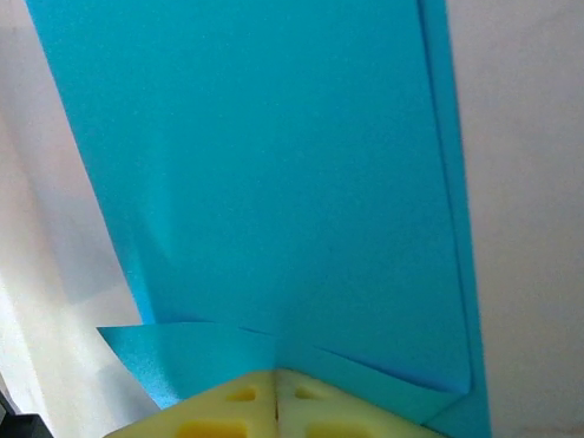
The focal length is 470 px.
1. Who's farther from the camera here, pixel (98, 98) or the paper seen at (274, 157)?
Pixel (98, 98)
